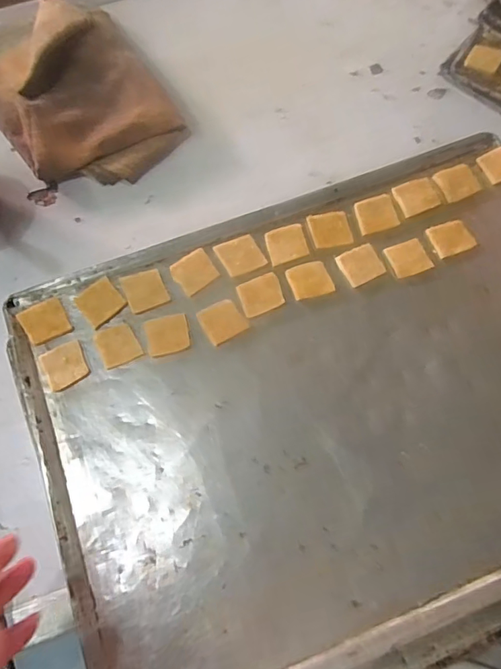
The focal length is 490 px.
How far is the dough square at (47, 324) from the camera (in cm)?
39.2
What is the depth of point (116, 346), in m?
0.384
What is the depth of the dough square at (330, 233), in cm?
41.8
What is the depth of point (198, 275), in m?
0.404
